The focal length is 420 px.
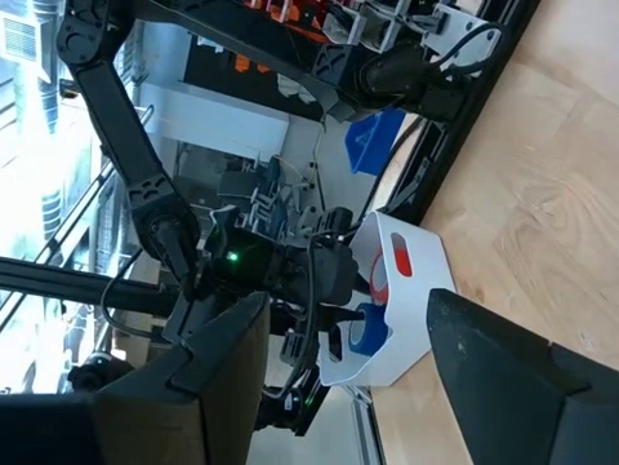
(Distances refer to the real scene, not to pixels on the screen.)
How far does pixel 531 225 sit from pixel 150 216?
1.092 ft

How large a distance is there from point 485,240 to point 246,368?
0.363 meters

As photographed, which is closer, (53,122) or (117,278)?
(117,278)

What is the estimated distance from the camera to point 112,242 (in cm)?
517.6

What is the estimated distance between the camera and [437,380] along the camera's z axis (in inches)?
16.60

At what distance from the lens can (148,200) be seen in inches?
15.17

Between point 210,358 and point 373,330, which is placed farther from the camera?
point 373,330

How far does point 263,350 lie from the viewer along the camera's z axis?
0.093 meters

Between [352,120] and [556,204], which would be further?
[352,120]

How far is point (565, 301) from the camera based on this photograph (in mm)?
295

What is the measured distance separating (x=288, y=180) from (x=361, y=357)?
14.933 ft

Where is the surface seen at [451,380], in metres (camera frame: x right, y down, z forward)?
(0.031, 0.032, 0.091)

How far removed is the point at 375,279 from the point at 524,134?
0.714 feet

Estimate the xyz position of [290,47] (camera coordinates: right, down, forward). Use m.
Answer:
(-0.019, -0.185, 0.418)

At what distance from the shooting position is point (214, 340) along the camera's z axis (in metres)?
0.075

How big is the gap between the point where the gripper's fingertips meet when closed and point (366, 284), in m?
0.406

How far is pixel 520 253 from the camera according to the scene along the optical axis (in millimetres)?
348

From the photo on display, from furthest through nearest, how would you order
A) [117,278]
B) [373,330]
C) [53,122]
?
[53,122] > [117,278] > [373,330]

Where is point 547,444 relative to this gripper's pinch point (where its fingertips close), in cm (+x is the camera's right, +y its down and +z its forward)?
(2.5, 1.2, -4.8)

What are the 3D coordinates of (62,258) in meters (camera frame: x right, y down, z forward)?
(-2.699, 0.289, 4.530)

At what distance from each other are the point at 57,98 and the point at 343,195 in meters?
2.988

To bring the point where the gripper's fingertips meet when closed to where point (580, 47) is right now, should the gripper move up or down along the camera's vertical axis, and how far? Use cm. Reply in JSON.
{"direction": "up", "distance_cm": 16.6}

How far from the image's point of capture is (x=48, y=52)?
3637 millimetres

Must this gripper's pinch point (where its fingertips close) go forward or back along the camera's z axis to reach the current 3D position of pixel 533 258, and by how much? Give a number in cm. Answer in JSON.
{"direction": "forward", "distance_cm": 22.3}

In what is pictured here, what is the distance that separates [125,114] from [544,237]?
1.239 ft

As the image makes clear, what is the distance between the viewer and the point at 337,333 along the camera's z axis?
561 mm

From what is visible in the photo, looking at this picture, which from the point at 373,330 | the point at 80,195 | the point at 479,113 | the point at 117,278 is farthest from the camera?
the point at 80,195
